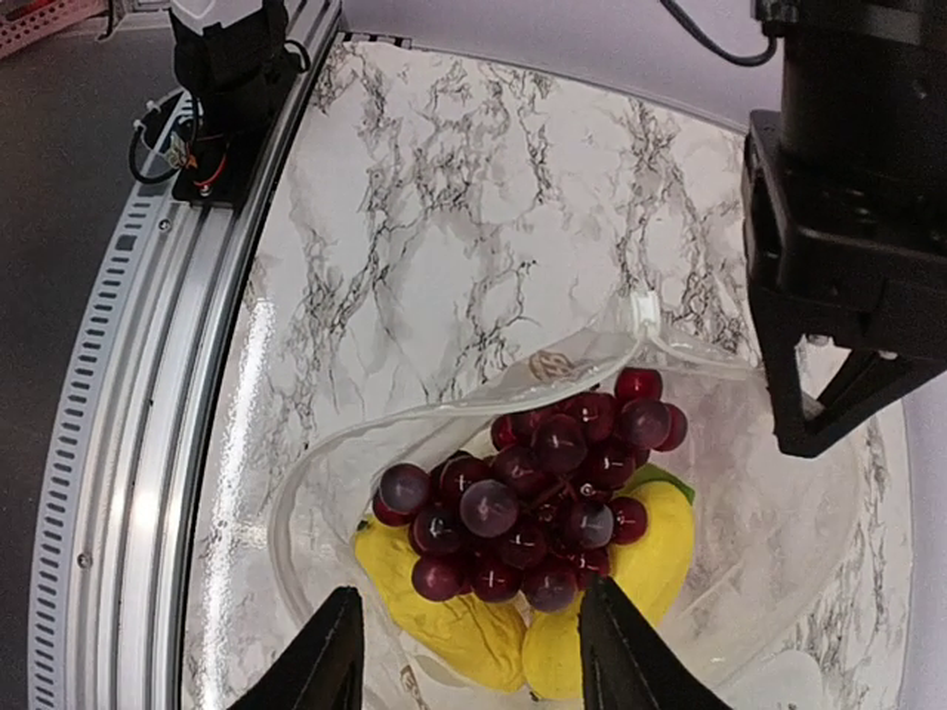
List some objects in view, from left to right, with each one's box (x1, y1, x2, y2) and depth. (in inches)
- yellow mango: [354, 518, 525, 692]; 8.1 in
- red grape bunch: [373, 368, 688, 612]; 7.2 in
- yellow mango: [522, 482, 694, 700]; 7.7 in

